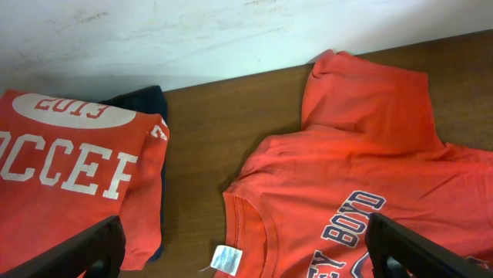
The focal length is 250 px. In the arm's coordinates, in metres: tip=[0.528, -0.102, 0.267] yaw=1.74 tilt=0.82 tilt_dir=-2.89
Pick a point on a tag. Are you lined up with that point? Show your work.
Tag: at (226, 258)
Going straight down, the gripper lands at: (262, 232)
Gap right in the image ≈ -0.049 m
Gap up in the image ≈ -0.034 m
Image right, in the arm's axes = (cos(yaw), sin(yaw)) = (cos(1.74), sin(1.74)) = (-0.168, 0.986)
Image up, in the arm's axes = (-sin(yaw), cos(yaw)) = (-0.986, -0.168)
Move = gap right · image right + gap up · image up = -0.049 · (-0.168, 0.986) + (-0.034) · (-0.986, -0.168) = (0.042, -0.043) m
New position = tip + move = (0.528, -0.102) + (0.042, -0.043) = (0.570, -0.145) m
Length of the move = √(0.042² + (-0.043)²) = 0.060 m
Lined up (within 0.02 m)? 0.060 ≥ 0.02, so no
